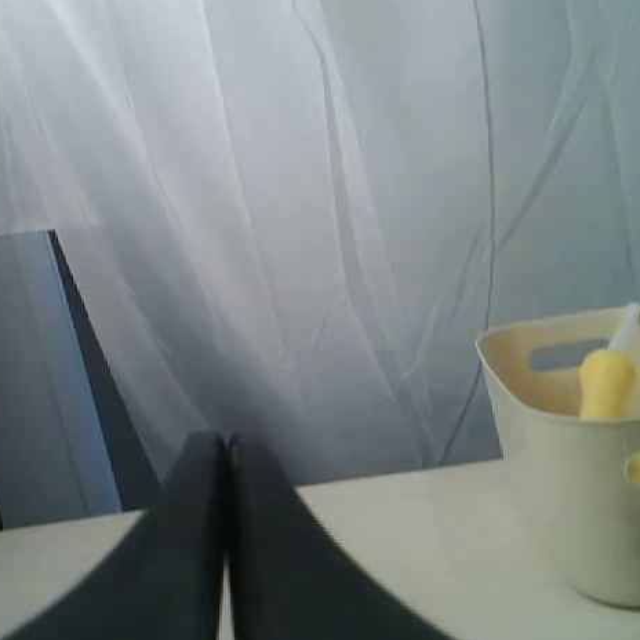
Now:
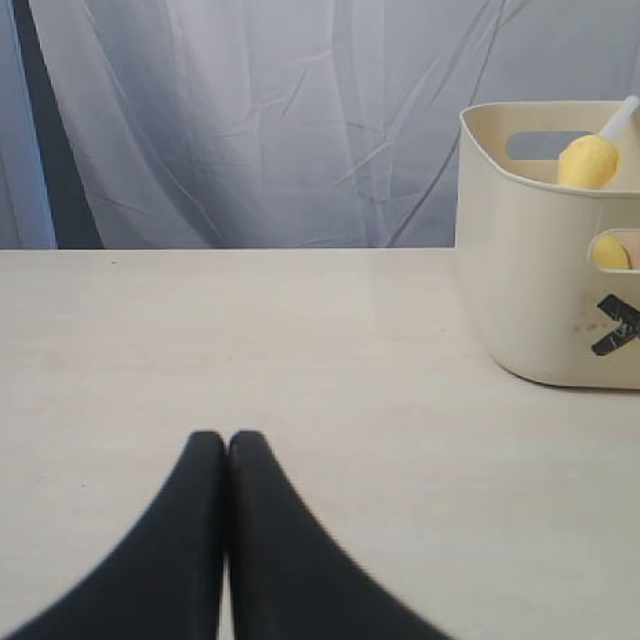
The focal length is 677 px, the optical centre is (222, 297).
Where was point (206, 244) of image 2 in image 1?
hidden
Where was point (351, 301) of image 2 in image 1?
[414, 535]
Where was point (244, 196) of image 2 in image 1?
[292, 429]
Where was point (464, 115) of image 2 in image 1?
[479, 343]
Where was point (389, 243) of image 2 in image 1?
[442, 456]
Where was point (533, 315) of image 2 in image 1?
[593, 539]
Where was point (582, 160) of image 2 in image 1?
[601, 374]
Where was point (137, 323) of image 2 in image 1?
hidden
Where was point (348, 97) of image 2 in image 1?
[371, 328]
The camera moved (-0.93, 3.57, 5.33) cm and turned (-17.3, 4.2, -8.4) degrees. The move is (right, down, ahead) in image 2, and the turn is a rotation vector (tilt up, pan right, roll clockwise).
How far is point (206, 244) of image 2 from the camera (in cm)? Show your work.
In image 1: hidden, so can't triangulate
Estimated depth ≈ 97.9 cm
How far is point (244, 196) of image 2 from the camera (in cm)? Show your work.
In image 1: (292, 429)
Lens distortion: small
Corrected for the turn = (292, 429) rotated by (17.3, -4.2, 8.4) degrees = (237, 228)
Parallax in y = 228 − 196 = 32 px
Pixels from centre = 228 − 297 = -69 px
Depth = (focal length × move down − pixels from centre × move ahead) ÷ parallax = (677 × 3.57 − (-69) × 5.33) ÷ 32 = (2416.89 − (-367.77)) ÷ 32 = 2784.66 ÷ 32 = 87.0 cm
